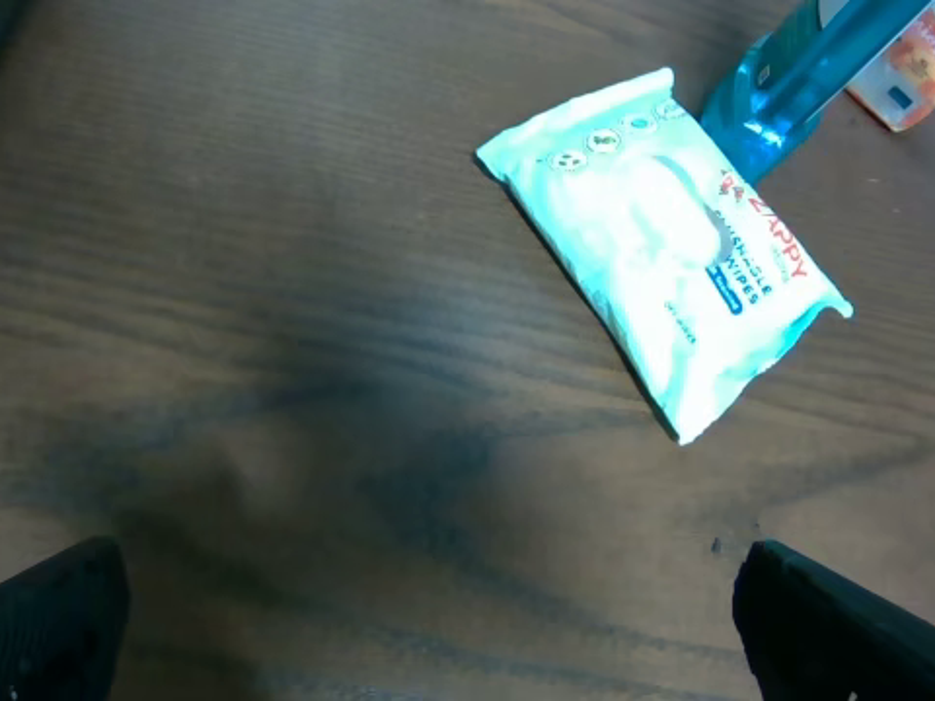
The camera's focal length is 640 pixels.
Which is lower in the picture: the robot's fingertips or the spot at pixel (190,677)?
The spot at pixel (190,677) is lower in the picture.

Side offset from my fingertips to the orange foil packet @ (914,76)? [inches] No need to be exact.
Just about 9in to the right.

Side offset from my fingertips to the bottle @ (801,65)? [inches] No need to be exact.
Just about 5in to the right.

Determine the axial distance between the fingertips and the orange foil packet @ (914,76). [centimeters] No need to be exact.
Looks like 25cm.

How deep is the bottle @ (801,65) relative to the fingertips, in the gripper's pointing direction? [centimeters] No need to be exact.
Around 18cm forward.

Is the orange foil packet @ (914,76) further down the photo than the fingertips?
No.

